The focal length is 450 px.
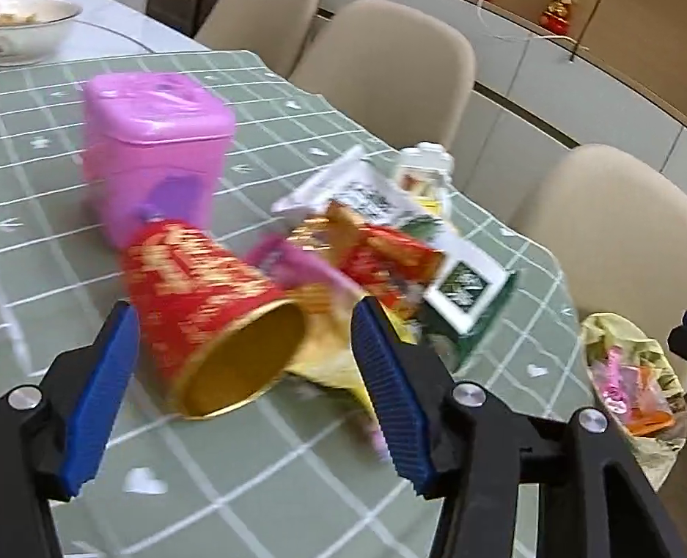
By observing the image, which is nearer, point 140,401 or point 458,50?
point 140,401

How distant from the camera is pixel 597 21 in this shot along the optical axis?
0.96m

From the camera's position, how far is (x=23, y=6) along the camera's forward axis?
41.3 cm

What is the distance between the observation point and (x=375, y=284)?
0.24 metres

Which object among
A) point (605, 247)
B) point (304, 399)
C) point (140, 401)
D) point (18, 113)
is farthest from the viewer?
point (605, 247)

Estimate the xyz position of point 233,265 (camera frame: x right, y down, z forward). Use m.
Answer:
(-0.049, -0.006, 0.198)

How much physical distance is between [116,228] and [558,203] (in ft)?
1.50

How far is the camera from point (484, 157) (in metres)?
1.07

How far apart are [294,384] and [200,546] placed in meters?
0.10

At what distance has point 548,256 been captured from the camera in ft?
1.42

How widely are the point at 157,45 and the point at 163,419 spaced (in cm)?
56.8

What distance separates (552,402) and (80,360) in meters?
0.30

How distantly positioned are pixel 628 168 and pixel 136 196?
555mm

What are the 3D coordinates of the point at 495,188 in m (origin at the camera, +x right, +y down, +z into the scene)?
(0.390, -0.212, 1.079)

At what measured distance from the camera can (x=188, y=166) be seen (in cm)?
23.4

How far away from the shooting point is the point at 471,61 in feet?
2.77

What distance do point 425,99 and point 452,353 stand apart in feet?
2.47

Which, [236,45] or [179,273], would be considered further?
[236,45]

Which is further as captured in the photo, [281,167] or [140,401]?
[281,167]

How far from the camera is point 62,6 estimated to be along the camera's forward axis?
16.77 inches

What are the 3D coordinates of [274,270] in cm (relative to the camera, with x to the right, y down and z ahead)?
(-3.9, -0.5, 25.3)

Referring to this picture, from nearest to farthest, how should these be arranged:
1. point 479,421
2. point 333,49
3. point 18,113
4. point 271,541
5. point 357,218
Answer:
point 479,421 < point 271,541 < point 357,218 < point 18,113 < point 333,49

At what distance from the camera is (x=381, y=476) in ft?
0.70
